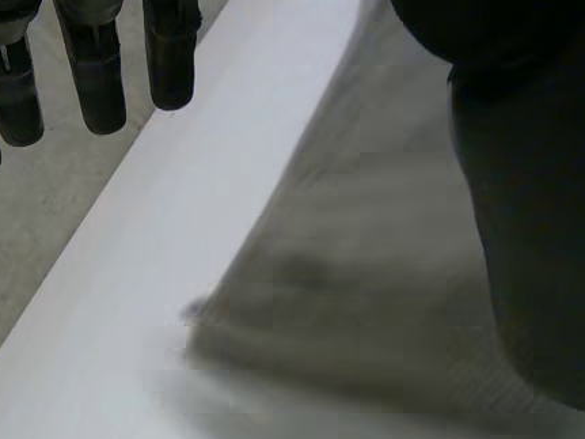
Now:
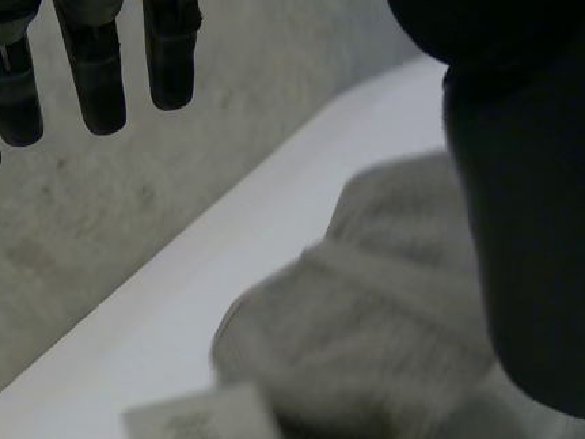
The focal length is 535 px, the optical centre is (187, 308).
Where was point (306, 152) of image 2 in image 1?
out of view
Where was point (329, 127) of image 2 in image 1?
out of view
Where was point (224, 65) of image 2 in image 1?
out of view
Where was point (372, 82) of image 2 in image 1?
out of view
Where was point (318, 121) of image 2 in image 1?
out of view
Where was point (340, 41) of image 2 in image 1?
out of view
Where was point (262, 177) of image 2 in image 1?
out of view
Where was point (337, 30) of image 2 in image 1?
out of view
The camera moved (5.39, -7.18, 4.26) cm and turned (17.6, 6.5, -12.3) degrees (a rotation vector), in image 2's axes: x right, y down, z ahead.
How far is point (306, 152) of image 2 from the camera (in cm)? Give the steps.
Same point in image 1: out of view, so can't triangulate
Depth ~ 77.0 cm
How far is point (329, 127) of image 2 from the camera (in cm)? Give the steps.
Same point in image 1: out of view, so can't triangulate
Depth ~ 82.2 cm
